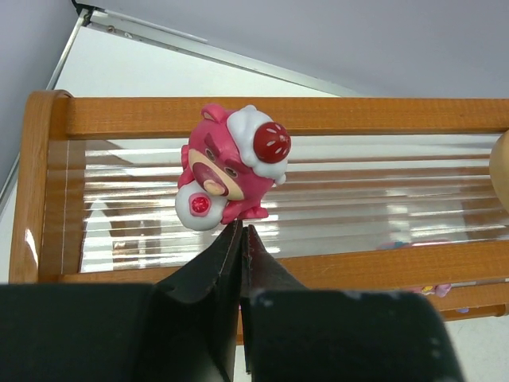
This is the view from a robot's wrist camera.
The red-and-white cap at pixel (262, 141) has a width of 0.8 inches.
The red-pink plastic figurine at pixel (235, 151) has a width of 1.9 inches.
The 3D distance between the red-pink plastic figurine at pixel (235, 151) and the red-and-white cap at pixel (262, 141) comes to 0.5 inches.
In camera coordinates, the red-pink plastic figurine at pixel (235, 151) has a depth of 4.9 inches.
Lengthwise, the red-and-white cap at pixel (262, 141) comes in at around 1.2 inches.
